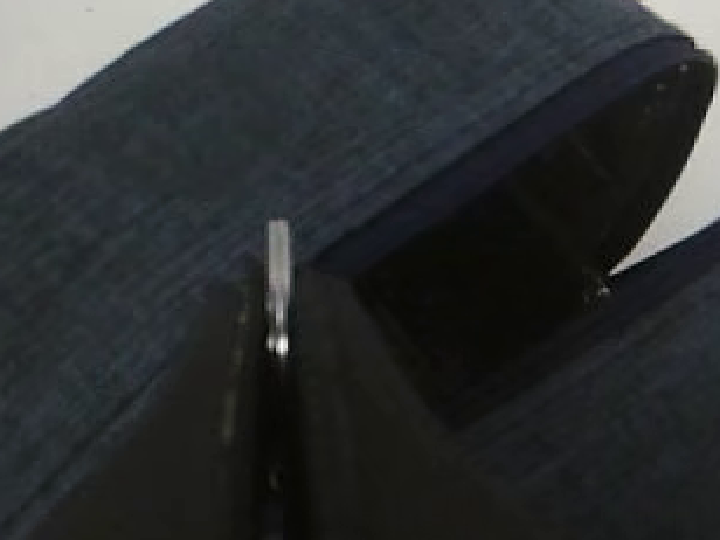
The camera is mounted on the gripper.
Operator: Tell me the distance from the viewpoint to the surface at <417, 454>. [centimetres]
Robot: 8.8 cm.
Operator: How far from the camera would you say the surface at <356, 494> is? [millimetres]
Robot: 82 mm from the camera.
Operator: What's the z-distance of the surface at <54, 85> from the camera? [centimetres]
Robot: It's about 40.6 cm away.
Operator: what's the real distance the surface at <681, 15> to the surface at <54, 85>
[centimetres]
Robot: 23.6 cm
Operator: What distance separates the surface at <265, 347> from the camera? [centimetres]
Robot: The depth is 10.5 cm.
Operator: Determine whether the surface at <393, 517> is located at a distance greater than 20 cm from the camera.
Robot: No.
